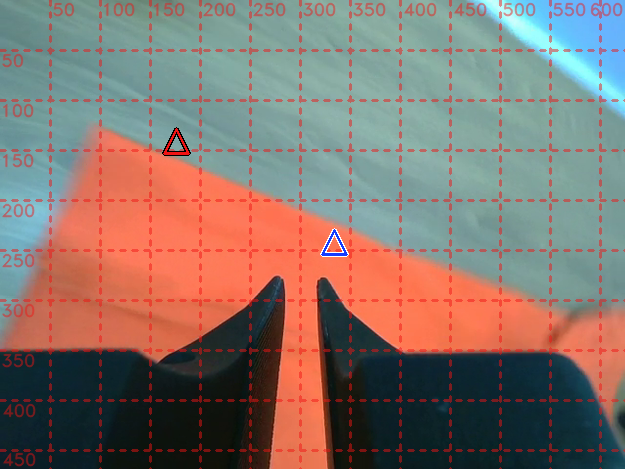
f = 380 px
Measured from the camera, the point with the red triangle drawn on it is 269 mm away.
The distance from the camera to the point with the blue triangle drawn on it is 313 mm.
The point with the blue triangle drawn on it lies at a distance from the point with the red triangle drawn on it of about 142 mm.
